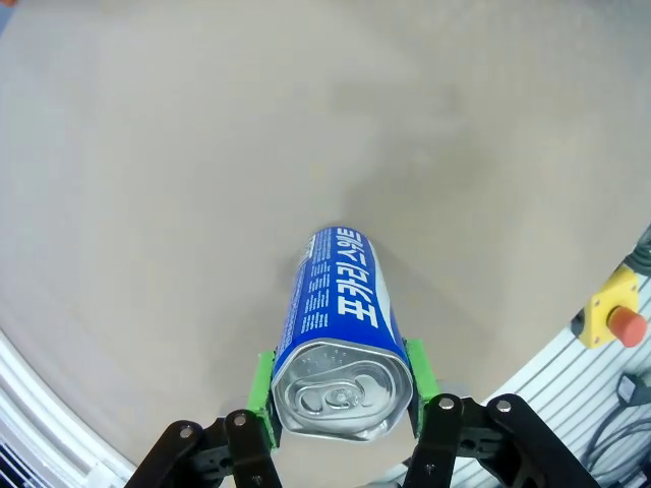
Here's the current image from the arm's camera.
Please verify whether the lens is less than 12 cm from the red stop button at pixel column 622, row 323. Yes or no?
No.
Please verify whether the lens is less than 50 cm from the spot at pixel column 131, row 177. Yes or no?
Yes.
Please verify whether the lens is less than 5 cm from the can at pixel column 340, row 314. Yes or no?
No.
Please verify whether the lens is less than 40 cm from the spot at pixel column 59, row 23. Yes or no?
Yes.
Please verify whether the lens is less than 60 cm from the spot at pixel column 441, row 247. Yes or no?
Yes.
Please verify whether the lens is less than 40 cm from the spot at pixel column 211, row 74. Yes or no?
Yes.
